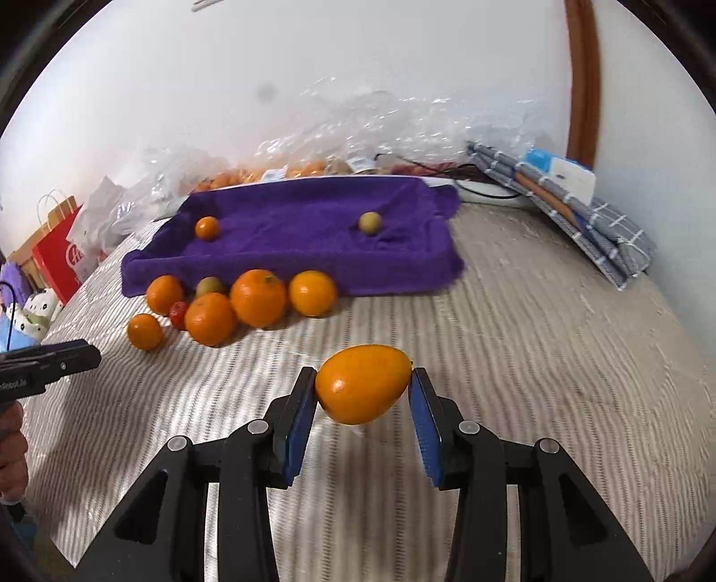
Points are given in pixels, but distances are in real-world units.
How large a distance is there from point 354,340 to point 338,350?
0.042 feet

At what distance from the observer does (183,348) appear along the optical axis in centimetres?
18.5

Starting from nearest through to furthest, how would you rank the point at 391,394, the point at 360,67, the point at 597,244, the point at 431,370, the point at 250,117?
the point at 391,394
the point at 431,370
the point at 597,244
the point at 360,67
the point at 250,117

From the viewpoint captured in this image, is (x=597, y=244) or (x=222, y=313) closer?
(x=222, y=313)

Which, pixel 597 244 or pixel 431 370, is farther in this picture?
pixel 597 244

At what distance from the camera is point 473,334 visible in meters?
0.19

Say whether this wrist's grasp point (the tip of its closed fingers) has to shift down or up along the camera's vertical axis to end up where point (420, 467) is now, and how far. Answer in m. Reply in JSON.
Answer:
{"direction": "down", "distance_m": 0.047}

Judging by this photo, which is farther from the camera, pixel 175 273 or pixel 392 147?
pixel 392 147

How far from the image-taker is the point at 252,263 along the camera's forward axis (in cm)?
21.1

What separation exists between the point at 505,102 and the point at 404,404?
0.60m

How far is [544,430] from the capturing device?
0.411 ft

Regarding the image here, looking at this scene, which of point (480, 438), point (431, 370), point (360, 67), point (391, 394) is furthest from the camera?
point (360, 67)

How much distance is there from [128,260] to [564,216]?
0.52 m

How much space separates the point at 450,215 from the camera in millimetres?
329

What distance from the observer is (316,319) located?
20.4 centimetres

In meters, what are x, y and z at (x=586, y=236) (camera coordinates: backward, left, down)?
(-0.241, -0.264, -0.080)

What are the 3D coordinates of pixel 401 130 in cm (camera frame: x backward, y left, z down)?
(-41.8, -6.8, -30.9)

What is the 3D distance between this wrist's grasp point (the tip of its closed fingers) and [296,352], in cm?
7.0

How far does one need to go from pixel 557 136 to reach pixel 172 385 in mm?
772

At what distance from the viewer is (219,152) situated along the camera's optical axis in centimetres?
48.5

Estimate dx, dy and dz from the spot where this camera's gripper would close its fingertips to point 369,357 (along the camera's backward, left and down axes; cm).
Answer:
(1.8, -0.1, -1.5)

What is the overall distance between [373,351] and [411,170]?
15.28 inches

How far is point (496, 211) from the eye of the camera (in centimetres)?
34.9

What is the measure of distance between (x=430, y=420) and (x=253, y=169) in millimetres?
537

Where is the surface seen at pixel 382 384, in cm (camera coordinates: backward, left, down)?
(-10.5, -0.8, 3.2)

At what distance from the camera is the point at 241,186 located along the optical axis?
372 millimetres

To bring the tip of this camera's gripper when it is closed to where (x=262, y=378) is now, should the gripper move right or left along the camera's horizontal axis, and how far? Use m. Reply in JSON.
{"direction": "left", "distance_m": 0.066}
